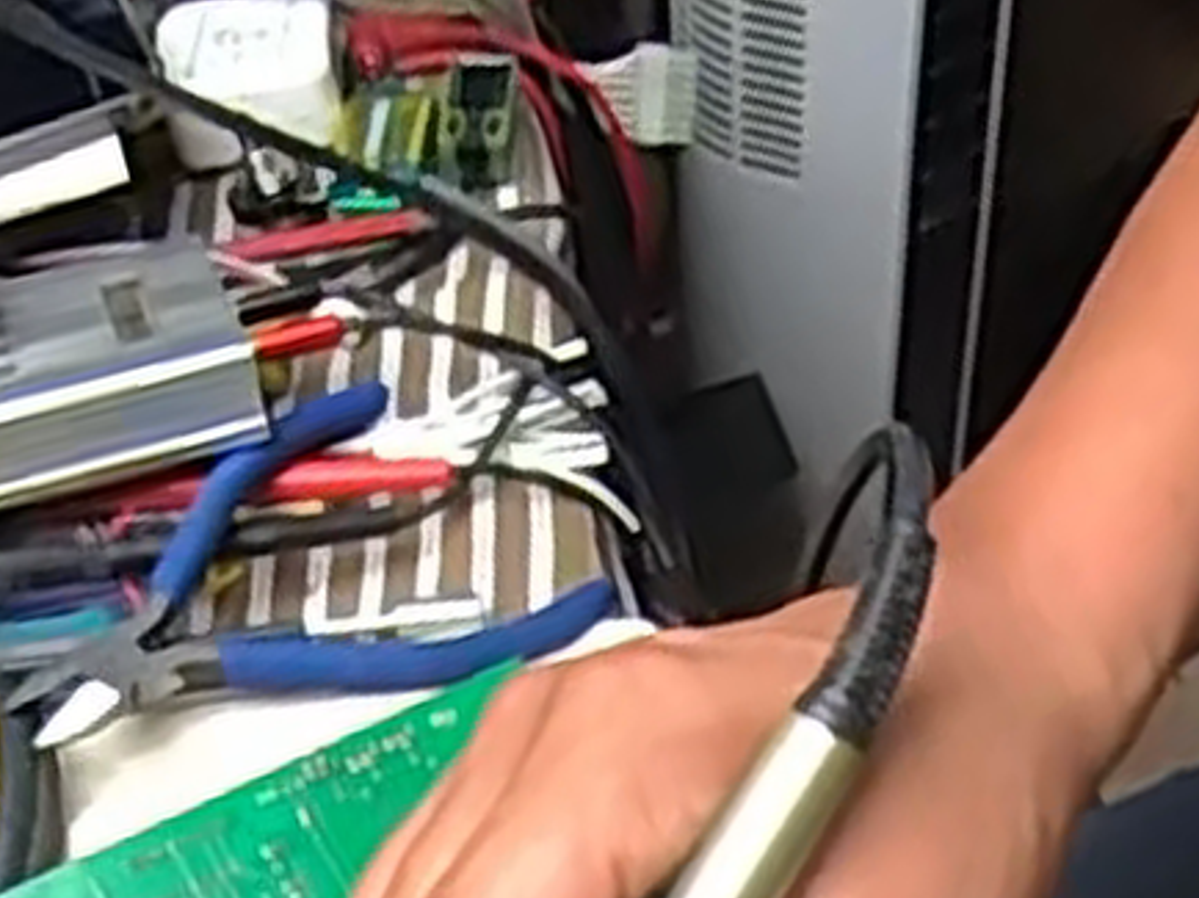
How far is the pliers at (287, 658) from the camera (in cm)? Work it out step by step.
Opposite edges: (18, 705), (609, 573)
Physical span parallel to the image plane ≈ 12.6 cm
Apparent span = √((609 − 18)² + (705 − 573)²) = 606 px
Focal length ≈ 2100 px
Distance = focal length × physical span ÷ apparent span = 2100 × 12.6 ÷ 606 = 43.7 cm
